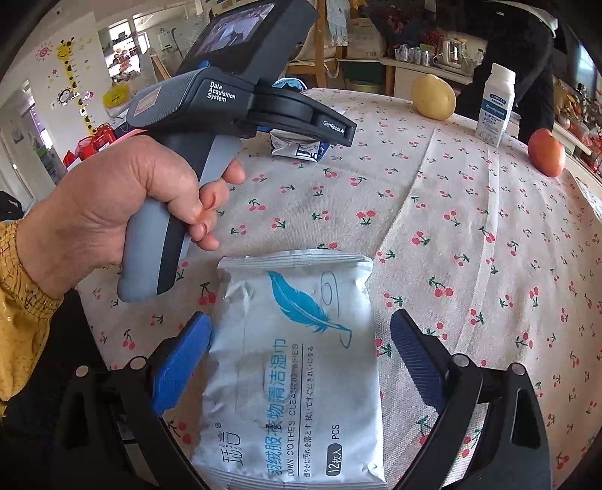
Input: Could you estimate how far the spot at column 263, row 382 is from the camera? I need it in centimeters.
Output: about 9.0 cm
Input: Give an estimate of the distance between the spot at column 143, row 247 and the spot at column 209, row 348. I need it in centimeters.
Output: about 6.3 cm
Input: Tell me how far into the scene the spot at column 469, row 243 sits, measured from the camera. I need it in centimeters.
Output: about 14.3 cm
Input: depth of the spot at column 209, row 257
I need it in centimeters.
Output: about 16.3 cm
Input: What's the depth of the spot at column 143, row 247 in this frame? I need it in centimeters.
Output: about 10.3 cm
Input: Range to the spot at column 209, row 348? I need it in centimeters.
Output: about 10.3 cm
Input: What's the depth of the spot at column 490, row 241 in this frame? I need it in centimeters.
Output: about 14.2 cm
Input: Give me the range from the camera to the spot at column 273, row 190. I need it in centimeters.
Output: about 20.4 cm
